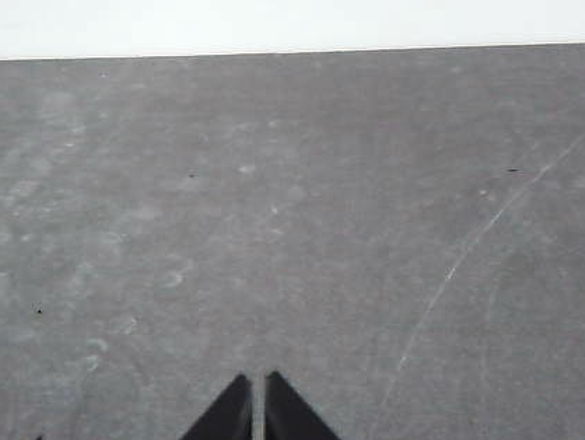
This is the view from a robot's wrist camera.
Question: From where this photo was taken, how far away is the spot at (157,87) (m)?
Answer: Roughly 0.62 metres from the viewpoint.

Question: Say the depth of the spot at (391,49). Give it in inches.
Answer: That's 28 inches.

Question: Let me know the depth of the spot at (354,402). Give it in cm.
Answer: About 27 centimetres from the camera.

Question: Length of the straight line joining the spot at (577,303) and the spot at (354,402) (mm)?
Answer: My estimate is 135 millimetres.

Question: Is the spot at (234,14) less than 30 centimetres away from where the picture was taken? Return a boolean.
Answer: False

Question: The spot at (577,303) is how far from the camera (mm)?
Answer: Estimated at 330 millimetres.

